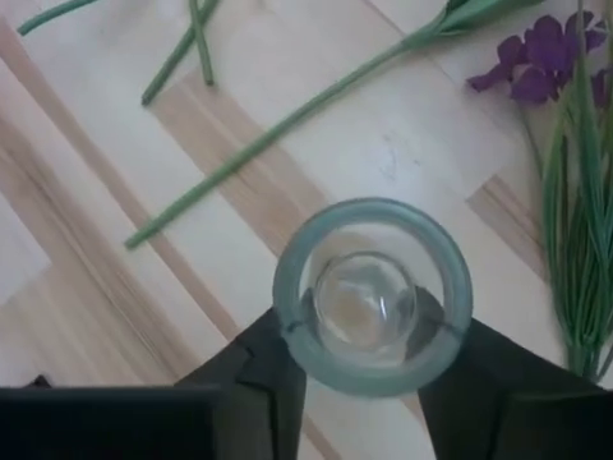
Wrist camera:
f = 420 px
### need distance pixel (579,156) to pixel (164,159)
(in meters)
0.208

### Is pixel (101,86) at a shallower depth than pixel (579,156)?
No.

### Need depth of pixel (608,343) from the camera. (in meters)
0.193

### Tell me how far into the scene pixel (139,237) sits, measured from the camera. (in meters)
0.215

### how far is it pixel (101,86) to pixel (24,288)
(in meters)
0.115

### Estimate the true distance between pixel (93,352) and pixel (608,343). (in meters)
0.249

